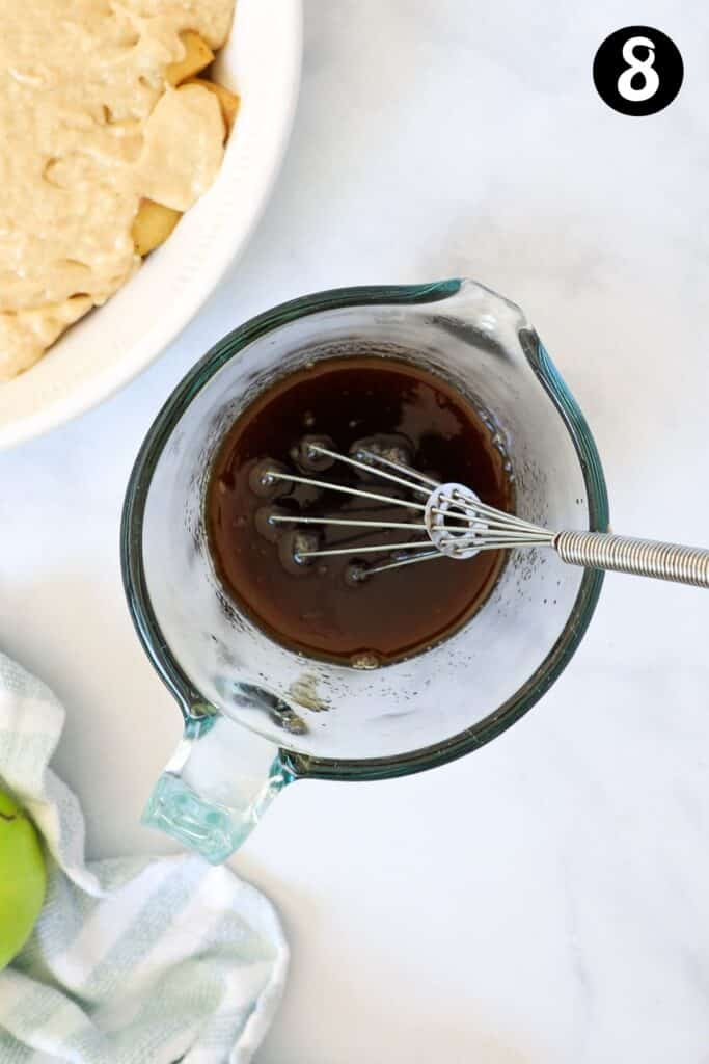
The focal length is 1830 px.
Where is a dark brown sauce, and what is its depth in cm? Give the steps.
Location: (327, 582)
Endpoints: (323, 657), (374, 358)
Span in pixels = √((374 - 323)² + (657 - 358)²) = 303 px
Real span ≈ 7.9 cm
Depth = focal length × real span / span in pixels = 1830 × 7.9 / 303 = 47.7 cm
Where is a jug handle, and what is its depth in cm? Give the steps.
Location: (216, 785)
Endpoints: (183, 844), (247, 727)
Span in pixels = √((247 - 183)² + (844 - 727)²) = 133 px
Real span ≈ 3.3 cm
Depth = focal length × real span / span in pixels = 1830 × 3.3 / 133 = 45.4 cm
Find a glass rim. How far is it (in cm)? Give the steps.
Location: (175, 414)
Endpoints: (171, 397), (558, 673)
Span in pixels = √((558 - 171)² + (673 - 397)²) = 475 px
Real span ≈ 12.0 cm
Depth = focal length × real span / span in pixels = 1830 × 12.0 / 475 = 46.2 cm
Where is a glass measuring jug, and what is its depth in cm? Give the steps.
Location: (293, 689)
Endpoints: (186, 842), (510, 306)
Span in pixels = √((510 - 186)² + (842 - 306)²) = 626 px
Real span ≈ 16.0 cm
Depth = focal length × real span / span in pixels = 1830 × 16.0 / 626 = 46.8 cm
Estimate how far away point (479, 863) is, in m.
0.55
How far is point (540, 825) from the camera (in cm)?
54.9
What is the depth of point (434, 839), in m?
0.55
